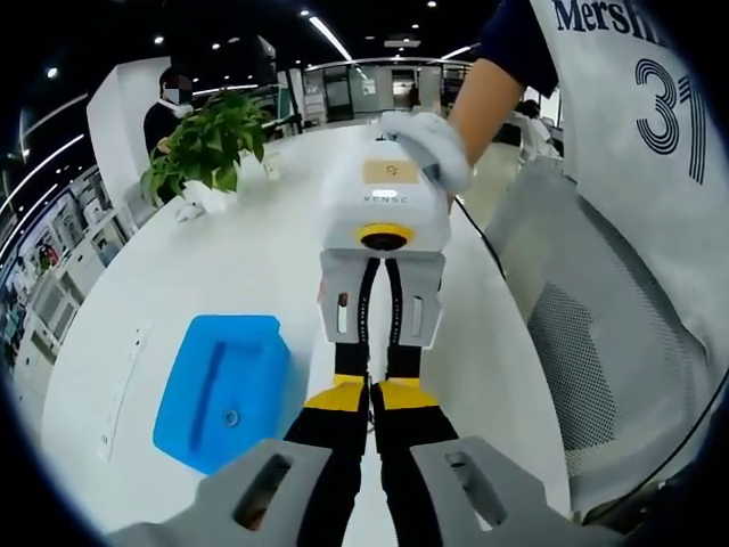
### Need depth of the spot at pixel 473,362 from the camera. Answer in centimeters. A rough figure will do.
Depth: 22 centimeters.

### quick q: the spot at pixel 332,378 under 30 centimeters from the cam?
yes

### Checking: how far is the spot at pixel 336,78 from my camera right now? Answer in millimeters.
About 4590 millimeters from the camera.

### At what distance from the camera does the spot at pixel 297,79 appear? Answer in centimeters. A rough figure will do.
Close to 455 centimeters.

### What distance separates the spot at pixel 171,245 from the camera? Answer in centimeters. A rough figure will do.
The camera is 49 centimeters from the spot at pixel 171,245.

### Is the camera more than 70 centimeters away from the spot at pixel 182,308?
no

